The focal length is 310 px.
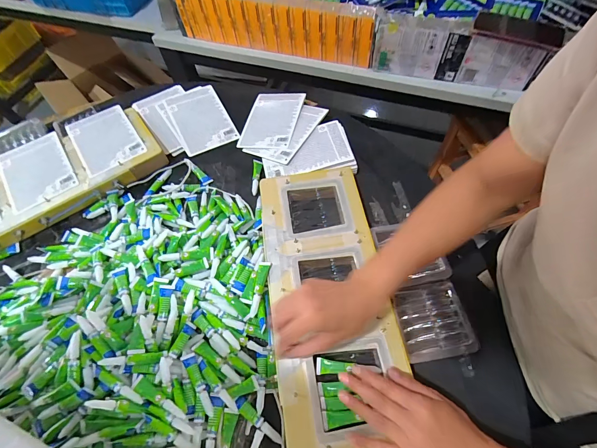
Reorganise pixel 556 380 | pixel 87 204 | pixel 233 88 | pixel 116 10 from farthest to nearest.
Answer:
1. pixel 116 10
2. pixel 233 88
3. pixel 87 204
4. pixel 556 380

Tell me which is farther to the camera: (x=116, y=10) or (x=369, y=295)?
(x=116, y=10)

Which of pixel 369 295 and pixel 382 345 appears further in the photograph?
pixel 382 345

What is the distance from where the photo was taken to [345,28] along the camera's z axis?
0.684 m

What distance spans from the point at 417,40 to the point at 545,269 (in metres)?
0.553

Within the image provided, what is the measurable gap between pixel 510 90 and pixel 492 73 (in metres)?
0.056

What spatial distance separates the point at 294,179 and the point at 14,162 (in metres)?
0.542

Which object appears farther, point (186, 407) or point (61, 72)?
point (61, 72)

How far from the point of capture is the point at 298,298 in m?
0.350

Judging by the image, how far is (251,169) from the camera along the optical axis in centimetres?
61.8

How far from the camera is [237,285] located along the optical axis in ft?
1.556

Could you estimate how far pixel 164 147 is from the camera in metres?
0.652

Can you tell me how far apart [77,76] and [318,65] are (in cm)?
121.3

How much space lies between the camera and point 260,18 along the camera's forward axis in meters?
0.736

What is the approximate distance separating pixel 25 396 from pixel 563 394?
2.152 feet

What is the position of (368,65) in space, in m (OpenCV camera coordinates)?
(0.164, -0.374, 0.735)

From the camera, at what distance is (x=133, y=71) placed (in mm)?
1458

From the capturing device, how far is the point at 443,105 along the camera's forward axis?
0.749 m

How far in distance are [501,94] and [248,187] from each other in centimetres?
58.7

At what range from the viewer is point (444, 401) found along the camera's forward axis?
1.137 feet

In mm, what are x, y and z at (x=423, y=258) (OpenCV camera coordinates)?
(150, 42, 376)

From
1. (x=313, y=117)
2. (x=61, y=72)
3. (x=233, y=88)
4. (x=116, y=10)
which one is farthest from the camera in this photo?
(x=61, y=72)

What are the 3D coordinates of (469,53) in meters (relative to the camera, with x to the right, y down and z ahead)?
(0.351, -0.350, 0.643)
